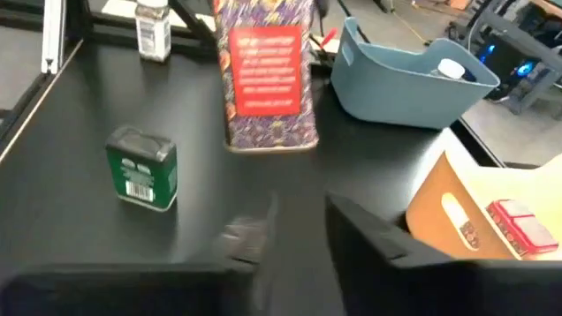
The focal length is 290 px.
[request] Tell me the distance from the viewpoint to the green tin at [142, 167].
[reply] Somewhere near 0.265 m.
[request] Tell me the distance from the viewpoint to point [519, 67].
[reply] Somewhere near 2.384 m.
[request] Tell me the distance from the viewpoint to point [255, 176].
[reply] Somewhere near 0.374 m.
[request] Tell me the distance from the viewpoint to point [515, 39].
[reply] Somewhere near 2.500 m.
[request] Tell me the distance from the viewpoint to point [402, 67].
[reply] Somewhere near 0.629 m.
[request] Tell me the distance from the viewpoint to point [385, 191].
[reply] Somewhere near 0.413 m.
